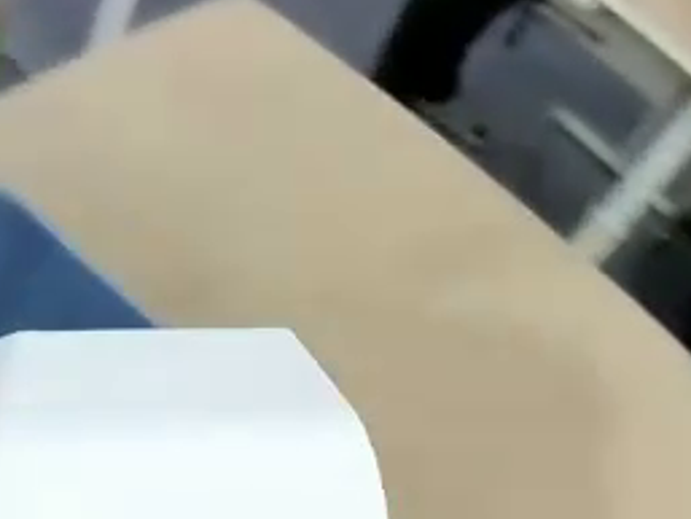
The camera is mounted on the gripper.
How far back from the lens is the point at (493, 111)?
258.2 centimeters.

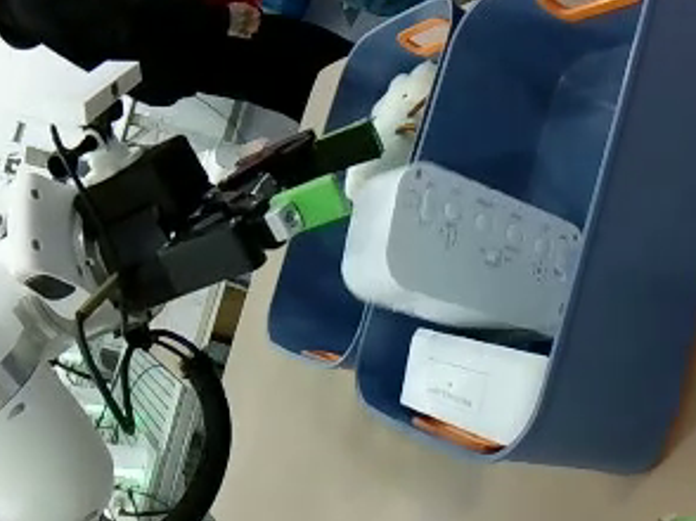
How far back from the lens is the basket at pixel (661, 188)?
38.4 centimeters.

